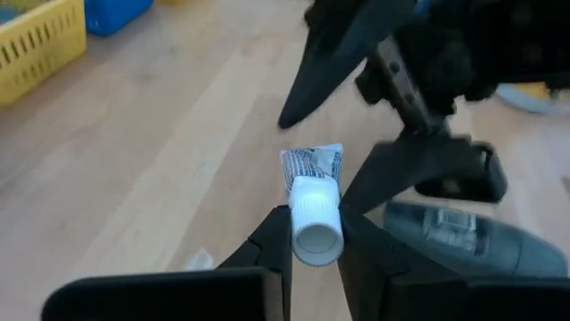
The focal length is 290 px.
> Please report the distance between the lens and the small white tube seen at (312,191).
0.102m.
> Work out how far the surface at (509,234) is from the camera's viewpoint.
The camera is 0.186m from the surface at (509,234).
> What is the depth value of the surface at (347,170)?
Around 0.242m.
